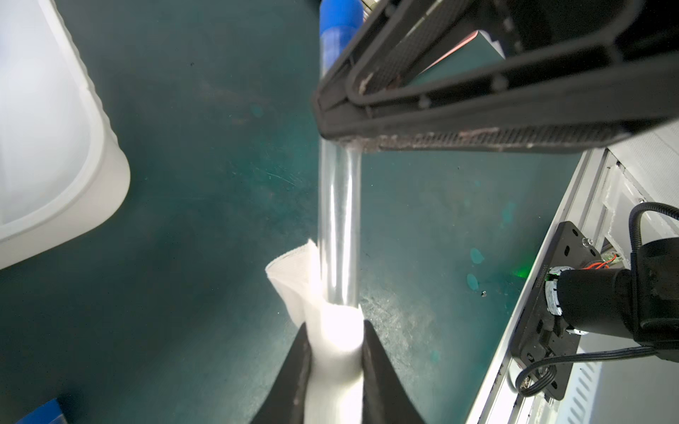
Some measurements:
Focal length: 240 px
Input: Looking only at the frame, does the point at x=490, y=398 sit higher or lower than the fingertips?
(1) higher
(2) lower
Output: (2)
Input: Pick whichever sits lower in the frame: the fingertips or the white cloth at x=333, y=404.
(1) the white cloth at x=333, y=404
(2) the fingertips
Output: (1)
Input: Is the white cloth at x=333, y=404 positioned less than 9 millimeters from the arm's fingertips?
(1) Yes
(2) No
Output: (2)
